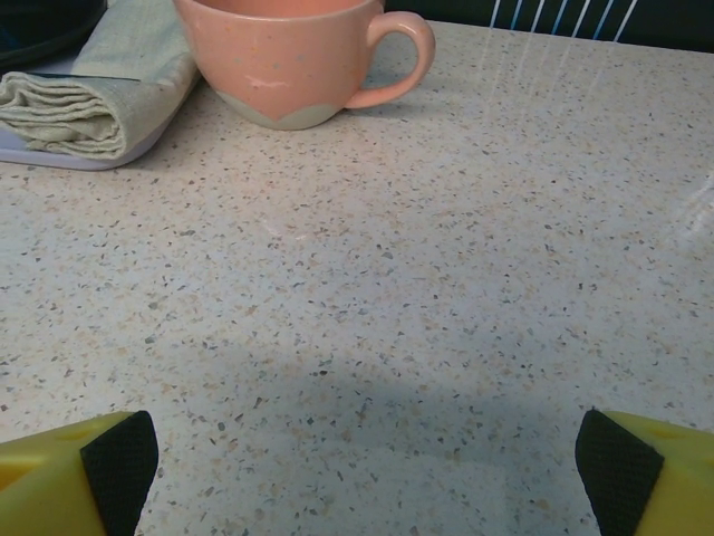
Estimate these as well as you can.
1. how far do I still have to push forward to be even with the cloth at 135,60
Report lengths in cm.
24.7
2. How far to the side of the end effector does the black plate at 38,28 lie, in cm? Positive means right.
-23.4
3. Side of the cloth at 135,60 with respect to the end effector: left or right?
left
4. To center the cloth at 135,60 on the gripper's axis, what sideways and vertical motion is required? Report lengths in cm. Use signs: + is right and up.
(-14.9, 7.1)
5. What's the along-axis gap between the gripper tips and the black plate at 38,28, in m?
0.290
